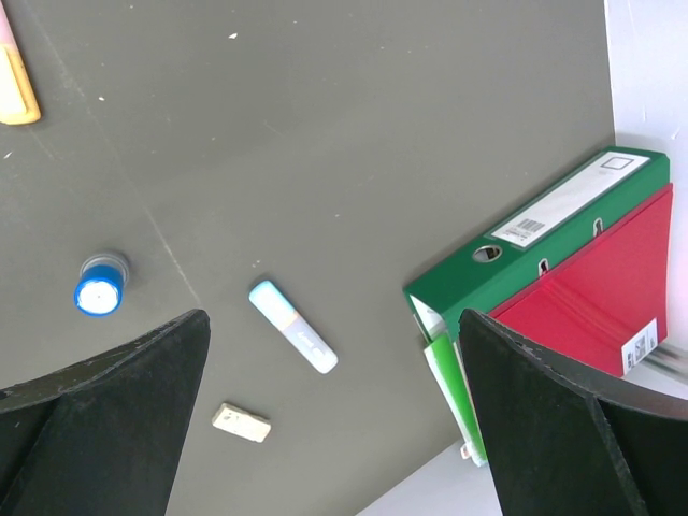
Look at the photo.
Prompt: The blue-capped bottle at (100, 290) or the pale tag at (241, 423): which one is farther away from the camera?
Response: The pale tag, I'd say.

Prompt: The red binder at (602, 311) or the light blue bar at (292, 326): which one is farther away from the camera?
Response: The red binder, I'd say.

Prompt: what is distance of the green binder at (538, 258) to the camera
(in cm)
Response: 41.2 centimetres, roughly.

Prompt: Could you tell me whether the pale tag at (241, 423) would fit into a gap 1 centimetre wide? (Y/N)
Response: N

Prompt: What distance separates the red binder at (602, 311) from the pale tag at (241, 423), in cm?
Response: About 42.2 centimetres.

